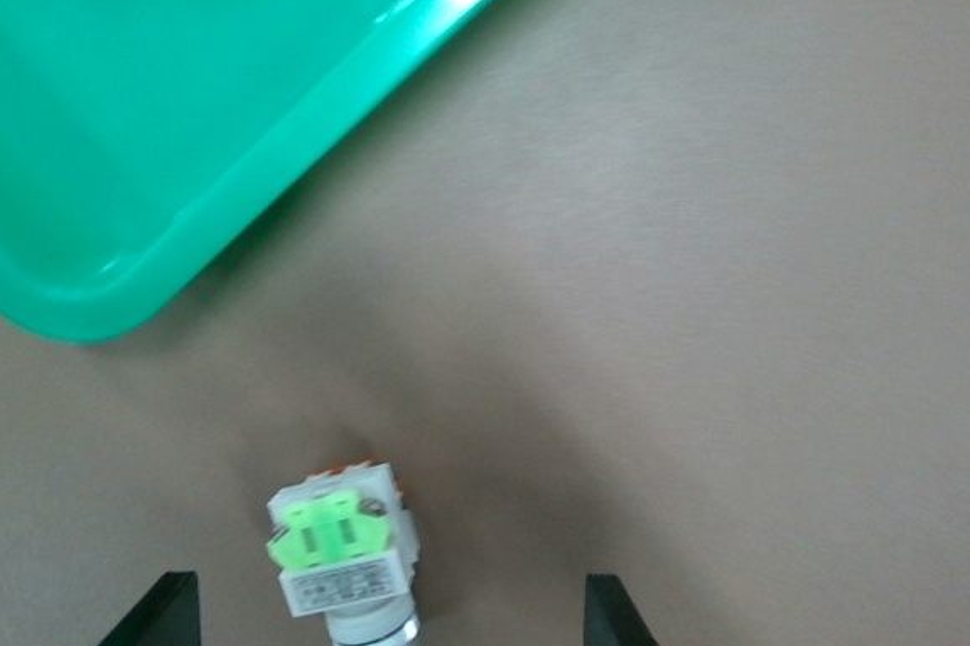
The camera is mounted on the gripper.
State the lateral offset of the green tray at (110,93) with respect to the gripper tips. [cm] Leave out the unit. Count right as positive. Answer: -9.1
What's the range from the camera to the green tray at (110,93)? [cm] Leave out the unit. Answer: 20.2
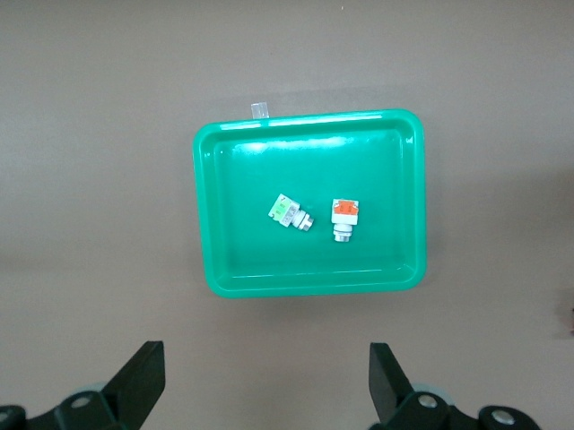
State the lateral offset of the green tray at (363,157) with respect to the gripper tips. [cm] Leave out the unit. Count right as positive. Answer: 12.1
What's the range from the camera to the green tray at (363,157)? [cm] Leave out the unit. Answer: 52.2
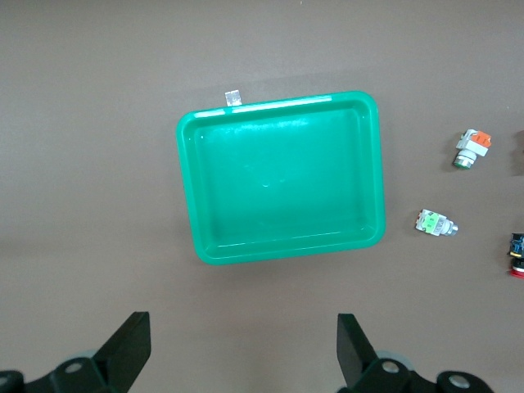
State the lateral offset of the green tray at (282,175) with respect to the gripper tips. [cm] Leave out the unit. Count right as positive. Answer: 4.2
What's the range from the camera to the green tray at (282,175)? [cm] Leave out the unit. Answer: 55.8
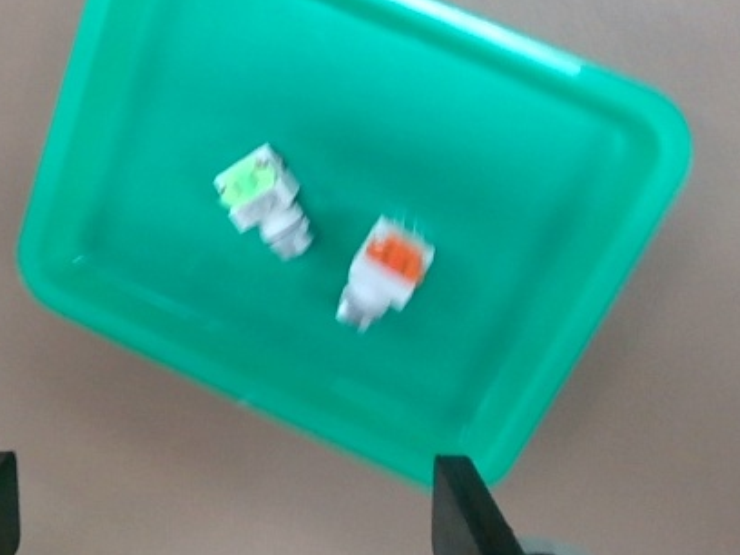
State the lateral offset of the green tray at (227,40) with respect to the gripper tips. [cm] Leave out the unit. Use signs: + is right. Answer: -1.7
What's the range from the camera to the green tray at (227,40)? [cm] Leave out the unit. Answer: 41.5
